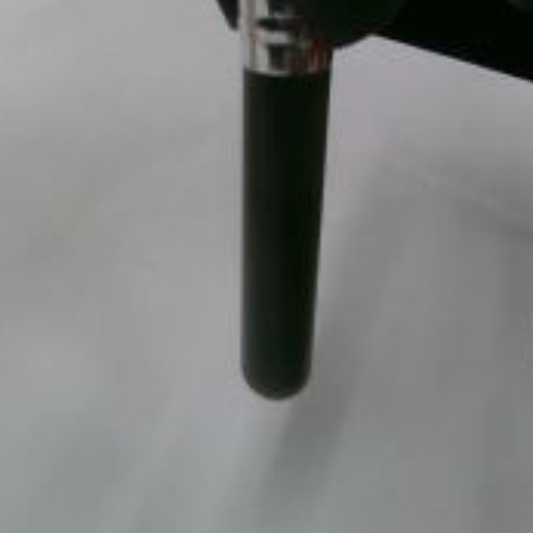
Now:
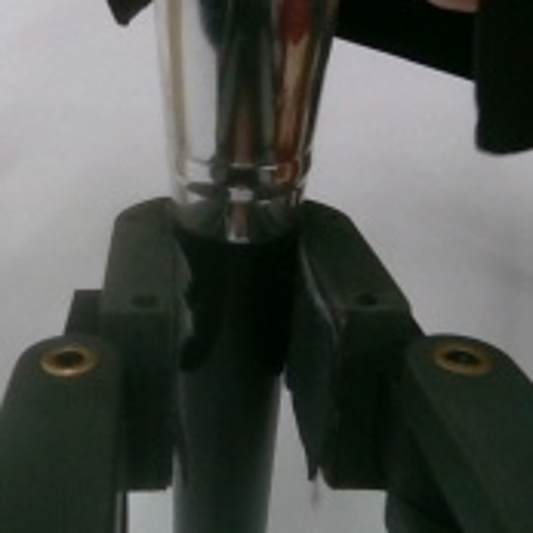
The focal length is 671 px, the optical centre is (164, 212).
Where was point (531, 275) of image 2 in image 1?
[527, 244]
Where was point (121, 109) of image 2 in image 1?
[141, 98]
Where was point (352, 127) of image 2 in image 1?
[360, 111]
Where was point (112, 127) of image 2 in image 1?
[133, 115]
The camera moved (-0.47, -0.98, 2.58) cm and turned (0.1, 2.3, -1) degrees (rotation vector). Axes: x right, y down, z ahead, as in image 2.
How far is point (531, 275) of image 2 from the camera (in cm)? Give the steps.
Match in image 1: (527, 244)
Lens distortion: small
Without the rotation = (527, 244) rotated by (-0.1, -2.3, 1) degrees = (492, 250)
Shift in x = 492 - 531 = -39 px
Pixels from centre = 492 - 164 = 328 px
Depth = (focal length × move right - pixels from centre × move ahead) / shift = (671 × (-0.47) - 328 × 2.58) / (-39) = (-315.37 - 846.24) / (-39) = -1161.61 / (-39) = 29.8 cm
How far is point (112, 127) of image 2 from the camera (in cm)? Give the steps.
Match in image 1: (133, 115)
Lens distortion: small
Without the rotation = (133, 115) rotated by (-0.1, -2.3, 1) degrees = (108, 115)
Shift in y = 115 - 127 = -12 px
Pixels from centre = 115 - 212 = -97 px
Depth = (focal length × move down - pixels from centre × move ahead) / shift = (671 × (-0.98) - (-97) × 2.58) / (-12) = (-657.58 - (-250.26)) / (-12) = -407.32 / (-12) = 33.9 cm
